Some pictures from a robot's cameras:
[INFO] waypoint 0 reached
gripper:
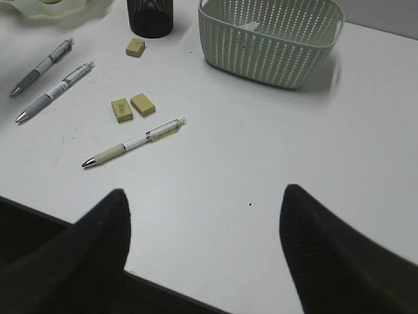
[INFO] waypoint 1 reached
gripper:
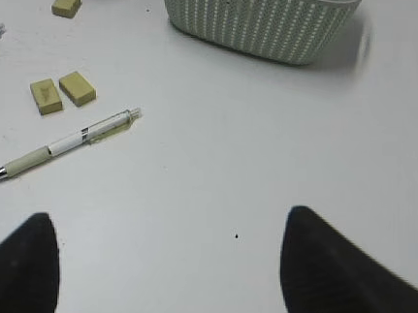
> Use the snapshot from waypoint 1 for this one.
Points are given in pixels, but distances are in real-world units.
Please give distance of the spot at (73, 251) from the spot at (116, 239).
1.3 inches.
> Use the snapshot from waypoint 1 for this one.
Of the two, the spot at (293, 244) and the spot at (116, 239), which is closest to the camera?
The spot at (293, 244).
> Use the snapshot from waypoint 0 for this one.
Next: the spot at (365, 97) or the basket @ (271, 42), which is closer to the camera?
The basket @ (271, 42).
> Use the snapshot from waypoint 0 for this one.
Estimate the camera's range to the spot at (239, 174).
15.9 inches.
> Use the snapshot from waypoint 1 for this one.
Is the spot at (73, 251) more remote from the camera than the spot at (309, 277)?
Yes.
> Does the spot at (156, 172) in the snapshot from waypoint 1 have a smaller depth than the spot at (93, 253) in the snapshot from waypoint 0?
No.
